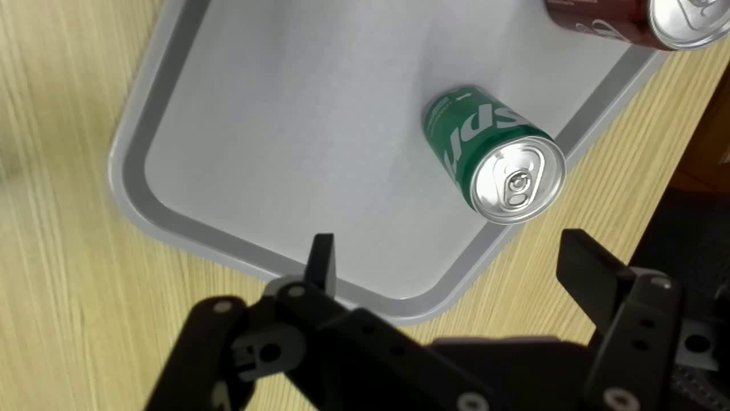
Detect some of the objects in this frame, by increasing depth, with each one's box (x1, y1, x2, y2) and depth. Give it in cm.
1. green soda can: [423, 86, 566, 224], 22.2 cm
2. gray tray: [109, 0, 664, 324], 30.2 cm

